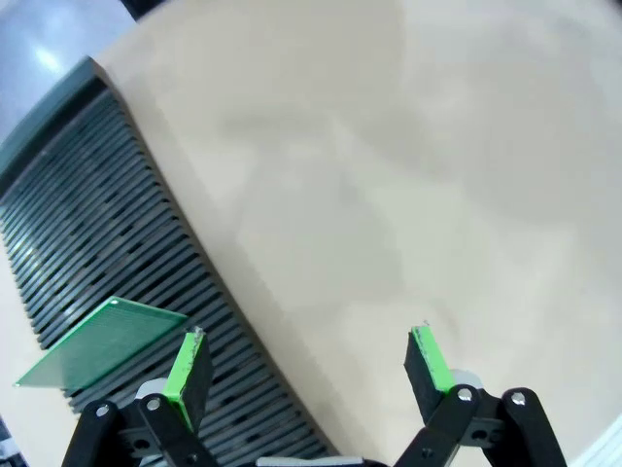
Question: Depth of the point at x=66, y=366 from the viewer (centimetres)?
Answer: Roughly 18.0 cm

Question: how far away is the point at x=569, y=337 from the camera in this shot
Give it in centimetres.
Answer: Roughly 22.6 cm

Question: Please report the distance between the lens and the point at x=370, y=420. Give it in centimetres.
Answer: Roughly 23.0 cm

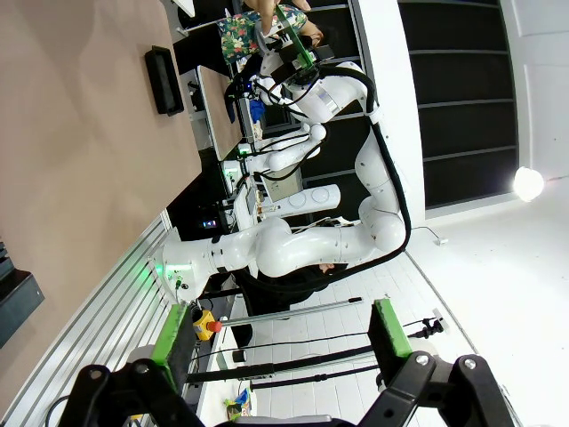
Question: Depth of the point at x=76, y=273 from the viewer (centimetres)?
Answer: Roughly 35.2 cm

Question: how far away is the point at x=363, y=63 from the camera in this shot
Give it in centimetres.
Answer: Roughly 433.1 cm

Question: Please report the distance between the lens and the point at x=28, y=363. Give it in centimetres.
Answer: Roughly 22.6 cm

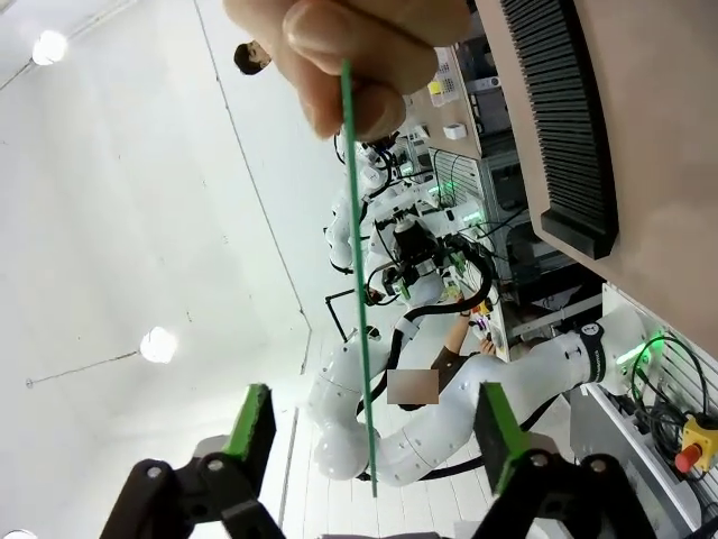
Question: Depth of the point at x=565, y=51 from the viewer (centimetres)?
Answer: Roughly 42.8 cm

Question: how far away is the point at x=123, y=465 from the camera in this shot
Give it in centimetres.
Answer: Roughly 367.0 cm

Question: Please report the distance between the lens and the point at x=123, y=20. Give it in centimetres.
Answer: Roughly 391.9 cm

